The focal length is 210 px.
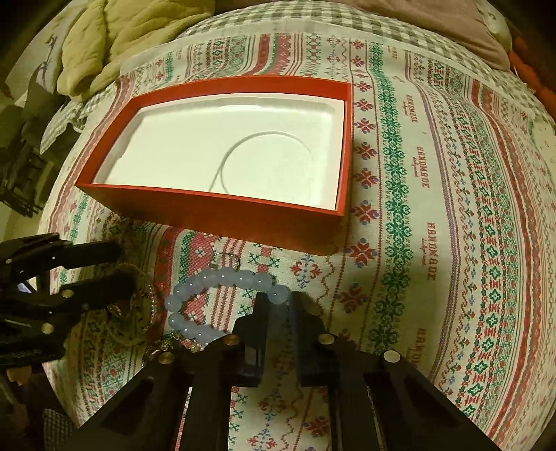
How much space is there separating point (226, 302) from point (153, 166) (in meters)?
0.101

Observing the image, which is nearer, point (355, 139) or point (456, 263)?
point (456, 263)

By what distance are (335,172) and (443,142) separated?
0.140 m

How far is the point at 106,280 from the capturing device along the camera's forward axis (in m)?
0.103

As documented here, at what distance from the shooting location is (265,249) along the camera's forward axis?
128 millimetres

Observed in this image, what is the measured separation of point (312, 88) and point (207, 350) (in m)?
0.150

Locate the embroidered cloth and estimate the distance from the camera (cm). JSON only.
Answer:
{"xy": [434, 207], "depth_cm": 12.2}

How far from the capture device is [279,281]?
12.3cm

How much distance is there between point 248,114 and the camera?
4.68 inches

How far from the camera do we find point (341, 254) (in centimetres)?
12.3

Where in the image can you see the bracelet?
(208, 277)

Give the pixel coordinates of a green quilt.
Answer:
[115, 37]

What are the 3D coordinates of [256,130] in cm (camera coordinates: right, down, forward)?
(-1.3, -6.8, 11.5)

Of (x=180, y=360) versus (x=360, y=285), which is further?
(x=360, y=285)

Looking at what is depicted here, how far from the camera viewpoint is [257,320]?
9.4 cm

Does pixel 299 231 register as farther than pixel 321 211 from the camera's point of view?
Yes

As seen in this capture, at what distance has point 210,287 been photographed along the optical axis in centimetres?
12.7

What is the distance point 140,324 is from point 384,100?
0.284 meters

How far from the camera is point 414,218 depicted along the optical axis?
4.85 inches

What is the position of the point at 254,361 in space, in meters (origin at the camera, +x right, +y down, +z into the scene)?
(-0.009, 0.043, 0.070)
